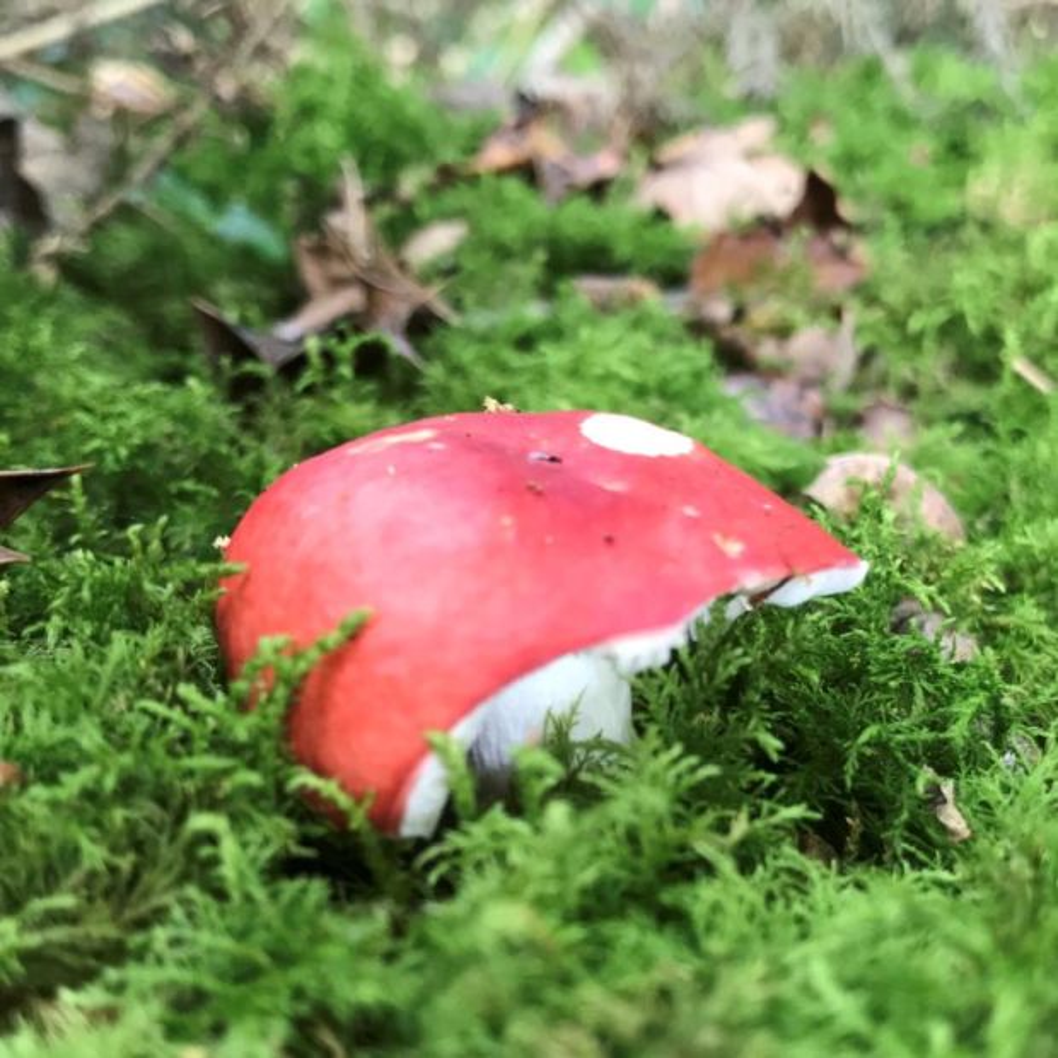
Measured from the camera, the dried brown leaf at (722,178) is 0.433 m away.
